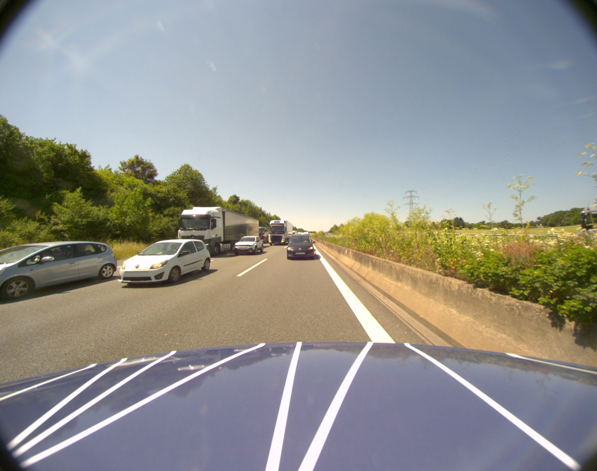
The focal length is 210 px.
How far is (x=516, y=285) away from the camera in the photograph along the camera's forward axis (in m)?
2.35

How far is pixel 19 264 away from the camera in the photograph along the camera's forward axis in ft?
18.3

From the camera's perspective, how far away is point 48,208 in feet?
60.5

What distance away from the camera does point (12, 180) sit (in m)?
16.8

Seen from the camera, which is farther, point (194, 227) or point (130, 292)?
point (194, 227)

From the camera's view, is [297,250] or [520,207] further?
[297,250]

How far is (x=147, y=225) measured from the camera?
71.8 feet

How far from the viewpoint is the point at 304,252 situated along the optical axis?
13.0 m

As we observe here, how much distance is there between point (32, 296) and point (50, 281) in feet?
2.06

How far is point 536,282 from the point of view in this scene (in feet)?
6.99

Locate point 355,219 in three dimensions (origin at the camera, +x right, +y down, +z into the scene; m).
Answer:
(3.37, -1.11, 12.66)

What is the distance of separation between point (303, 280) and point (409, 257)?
12.0 feet

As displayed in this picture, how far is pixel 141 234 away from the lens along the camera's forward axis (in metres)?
21.7

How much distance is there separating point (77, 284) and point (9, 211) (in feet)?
58.1

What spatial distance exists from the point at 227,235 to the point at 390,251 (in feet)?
50.4

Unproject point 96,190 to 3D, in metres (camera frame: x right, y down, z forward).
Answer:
(-22.52, -5.25, 23.27)

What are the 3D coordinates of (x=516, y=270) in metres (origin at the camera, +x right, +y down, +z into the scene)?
(2.40, 0.36, 2.32)

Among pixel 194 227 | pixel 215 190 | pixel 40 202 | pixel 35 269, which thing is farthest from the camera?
pixel 215 190

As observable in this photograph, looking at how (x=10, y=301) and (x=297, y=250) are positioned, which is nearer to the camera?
(x=10, y=301)

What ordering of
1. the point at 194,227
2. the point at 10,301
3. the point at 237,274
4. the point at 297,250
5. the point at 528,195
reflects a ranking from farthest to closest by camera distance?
the point at 194,227
the point at 297,250
the point at 237,274
the point at 10,301
the point at 528,195

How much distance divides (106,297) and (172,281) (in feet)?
5.49

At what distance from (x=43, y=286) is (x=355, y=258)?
10.3 metres

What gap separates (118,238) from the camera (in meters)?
21.9
